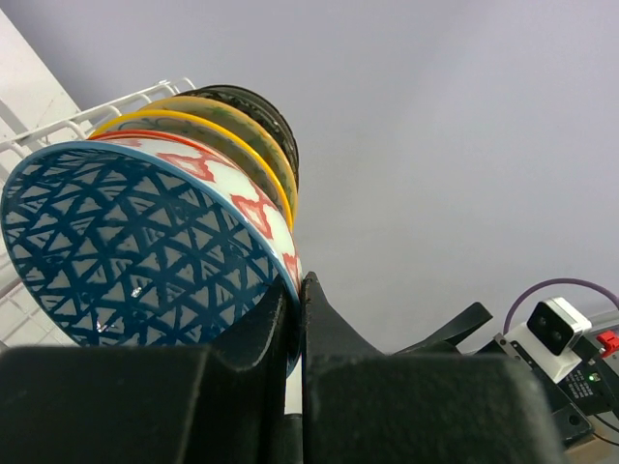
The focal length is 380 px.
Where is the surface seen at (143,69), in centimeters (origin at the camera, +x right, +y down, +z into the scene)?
(-26.3, -25.4, 57.1)

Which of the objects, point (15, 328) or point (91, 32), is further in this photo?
point (91, 32)

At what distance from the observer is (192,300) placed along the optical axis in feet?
0.61

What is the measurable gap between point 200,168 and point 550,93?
1.933ft

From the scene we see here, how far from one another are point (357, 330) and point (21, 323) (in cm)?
42.6

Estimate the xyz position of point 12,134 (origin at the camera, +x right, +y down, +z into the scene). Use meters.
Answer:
(-0.365, -0.121, 0.448)

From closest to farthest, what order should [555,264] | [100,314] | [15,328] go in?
[100,314] → [15,328] → [555,264]

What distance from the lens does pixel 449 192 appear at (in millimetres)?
622

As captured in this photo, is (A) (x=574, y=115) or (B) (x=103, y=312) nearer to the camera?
(B) (x=103, y=312)

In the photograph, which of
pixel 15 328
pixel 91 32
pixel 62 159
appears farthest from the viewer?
pixel 91 32

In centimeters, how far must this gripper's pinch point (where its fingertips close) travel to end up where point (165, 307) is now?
7.6

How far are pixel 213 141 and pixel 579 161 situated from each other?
61.4 cm

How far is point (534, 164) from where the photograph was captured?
1.930ft

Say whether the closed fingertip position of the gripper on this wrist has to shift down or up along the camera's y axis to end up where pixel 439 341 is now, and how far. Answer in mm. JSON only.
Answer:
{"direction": "down", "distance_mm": 83}

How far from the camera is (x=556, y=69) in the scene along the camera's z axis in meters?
0.52

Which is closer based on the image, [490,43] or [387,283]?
[490,43]

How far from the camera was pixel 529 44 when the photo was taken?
1.673ft

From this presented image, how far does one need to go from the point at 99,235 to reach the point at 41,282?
0.106ft

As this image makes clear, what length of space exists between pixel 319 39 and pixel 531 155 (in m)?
0.37

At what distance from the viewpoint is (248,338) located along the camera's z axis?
0.09 meters

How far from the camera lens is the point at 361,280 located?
0.72 m

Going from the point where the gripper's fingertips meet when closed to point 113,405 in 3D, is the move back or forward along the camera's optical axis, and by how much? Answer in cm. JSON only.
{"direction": "back", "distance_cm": 11.3}

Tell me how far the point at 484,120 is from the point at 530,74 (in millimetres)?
82

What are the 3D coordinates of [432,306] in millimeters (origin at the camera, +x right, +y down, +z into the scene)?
(229, 141, 738)

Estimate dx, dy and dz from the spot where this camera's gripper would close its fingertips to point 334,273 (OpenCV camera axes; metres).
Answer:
(0.043, 0.048, 0.571)

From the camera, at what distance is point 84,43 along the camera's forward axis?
1.835ft

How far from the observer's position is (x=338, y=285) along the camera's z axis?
73.2 centimetres
